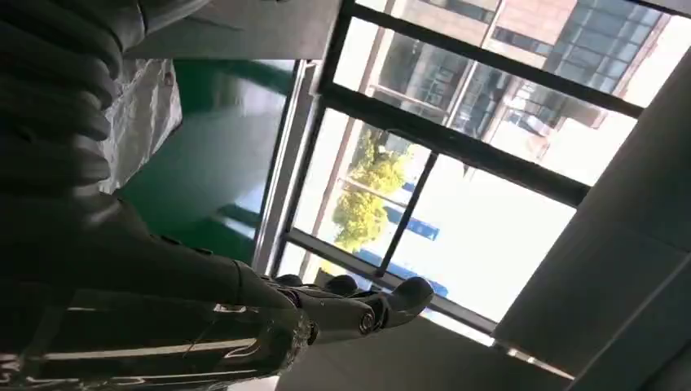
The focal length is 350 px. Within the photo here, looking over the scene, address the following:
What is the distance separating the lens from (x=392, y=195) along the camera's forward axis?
316.2cm

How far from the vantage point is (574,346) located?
109.25 inches

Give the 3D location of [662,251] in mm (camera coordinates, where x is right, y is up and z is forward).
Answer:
(2122, -358, 2351)

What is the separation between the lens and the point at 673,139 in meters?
2.144

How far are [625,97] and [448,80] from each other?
117.9 cm

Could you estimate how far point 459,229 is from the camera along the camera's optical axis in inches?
120.49

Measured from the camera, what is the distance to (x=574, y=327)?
272.5 cm

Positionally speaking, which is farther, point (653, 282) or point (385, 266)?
point (385, 266)

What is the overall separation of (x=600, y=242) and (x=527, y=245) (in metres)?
0.535

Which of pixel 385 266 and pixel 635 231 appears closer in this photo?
pixel 635 231

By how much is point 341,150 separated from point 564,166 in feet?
5.865

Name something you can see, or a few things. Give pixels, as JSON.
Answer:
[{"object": "parcel", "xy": [147, 107]}]

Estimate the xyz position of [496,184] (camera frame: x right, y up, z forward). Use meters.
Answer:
(1.209, 0.111, 2.843)

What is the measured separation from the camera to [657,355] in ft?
8.394

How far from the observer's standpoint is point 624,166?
2279 mm

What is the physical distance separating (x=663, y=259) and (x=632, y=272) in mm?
195

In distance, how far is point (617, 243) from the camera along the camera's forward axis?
243.4cm
